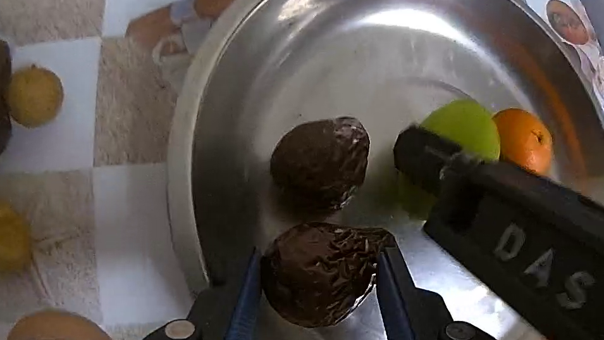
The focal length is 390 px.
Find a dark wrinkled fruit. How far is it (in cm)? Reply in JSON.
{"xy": [320, 270], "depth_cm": 10.8}
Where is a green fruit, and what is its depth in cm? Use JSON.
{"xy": [464, 121], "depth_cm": 13.7}
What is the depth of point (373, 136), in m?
0.170
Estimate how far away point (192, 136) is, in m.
0.116
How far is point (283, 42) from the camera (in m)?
0.157
